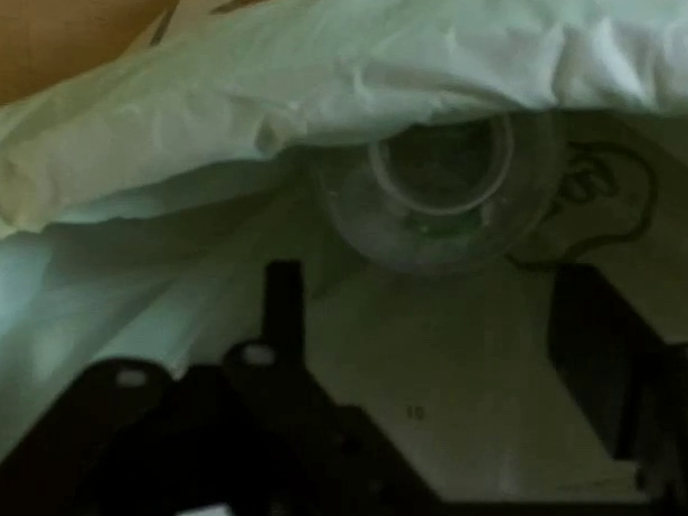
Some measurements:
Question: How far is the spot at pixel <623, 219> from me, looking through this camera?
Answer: The camera is separated from the spot at pixel <623, 219> by 29.0 cm.

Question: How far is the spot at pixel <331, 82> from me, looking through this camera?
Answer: The camera is separated from the spot at pixel <331, 82> by 13.7 cm.

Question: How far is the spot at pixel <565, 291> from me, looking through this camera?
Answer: The camera is separated from the spot at pixel <565, 291> by 16.3 cm.

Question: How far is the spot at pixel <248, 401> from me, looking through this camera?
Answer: The camera is separated from the spot at pixel <248, 401> by 11.3 cm.

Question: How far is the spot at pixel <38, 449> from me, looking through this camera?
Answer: The camera is separated from the spot at pixel <38, 449> by 10.0 cm.

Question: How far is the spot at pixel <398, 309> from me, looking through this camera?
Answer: The camera is separated from the spot at pixel <398, 309> by 31.1 cm.

